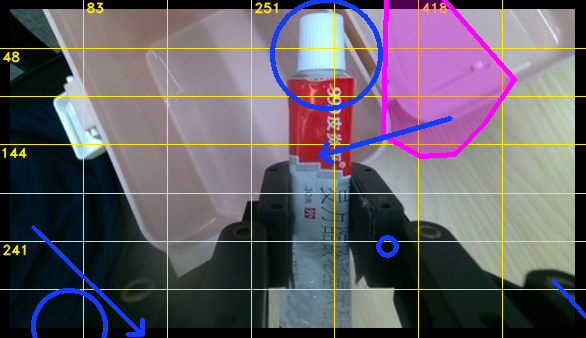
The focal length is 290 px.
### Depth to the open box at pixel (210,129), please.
11.7 inches

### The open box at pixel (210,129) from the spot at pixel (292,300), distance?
9.2 inches

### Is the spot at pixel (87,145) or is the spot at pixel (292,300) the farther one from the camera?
the spot at pixel (87,145)

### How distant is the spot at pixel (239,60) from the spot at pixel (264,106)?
2.2 inches

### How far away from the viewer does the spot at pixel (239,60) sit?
11.8 inches

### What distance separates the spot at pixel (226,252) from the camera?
2.5 inches

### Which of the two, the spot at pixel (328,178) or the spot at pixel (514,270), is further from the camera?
the spot at pixel (514,270)

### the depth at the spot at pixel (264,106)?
11.6 inches

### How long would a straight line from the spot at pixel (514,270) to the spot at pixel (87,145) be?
14.5 inches

